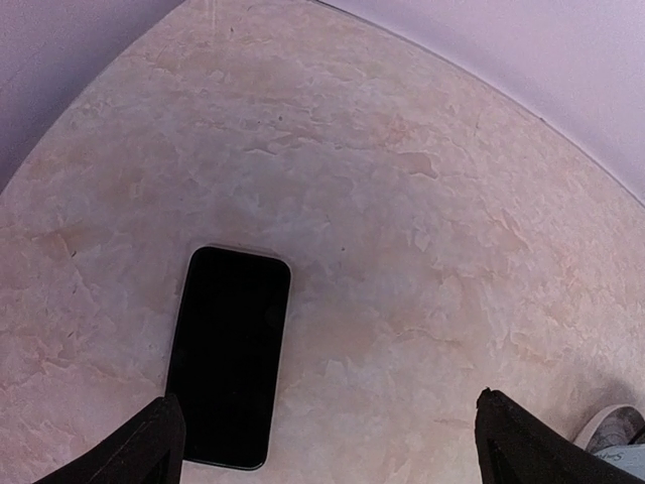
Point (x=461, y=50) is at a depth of 41.8 cm.
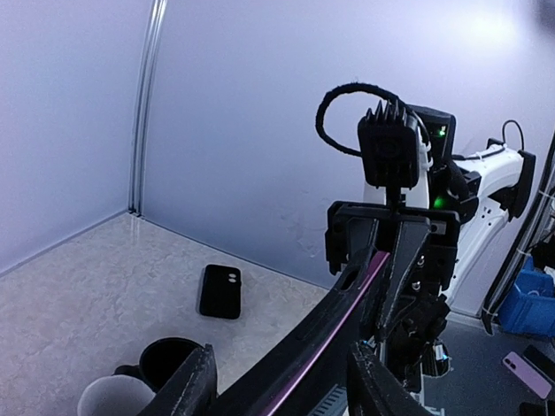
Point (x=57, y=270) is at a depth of 51.8 cm.
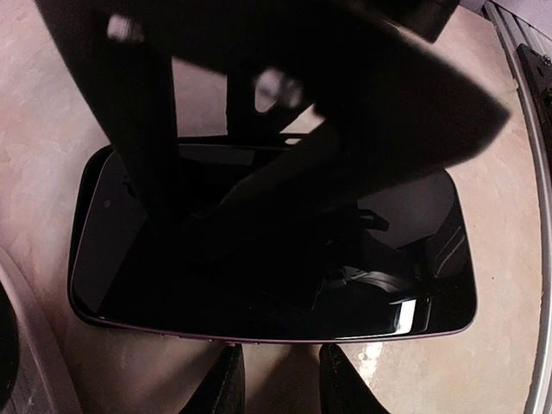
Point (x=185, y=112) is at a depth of 14.2 cm.
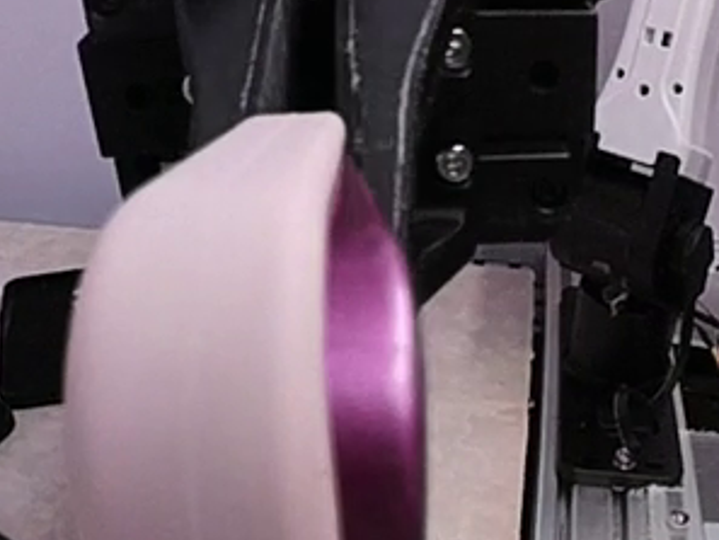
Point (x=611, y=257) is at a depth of 43.9 cm.
